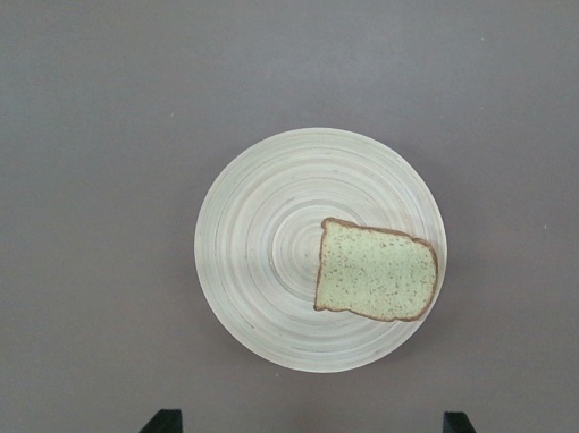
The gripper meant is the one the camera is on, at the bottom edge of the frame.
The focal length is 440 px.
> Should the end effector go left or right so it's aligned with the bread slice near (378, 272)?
right
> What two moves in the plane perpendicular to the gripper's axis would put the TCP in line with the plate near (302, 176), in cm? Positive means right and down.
(-3.7, -12.2)
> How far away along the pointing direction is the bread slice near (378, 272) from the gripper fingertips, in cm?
35.4
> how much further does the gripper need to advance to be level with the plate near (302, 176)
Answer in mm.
361
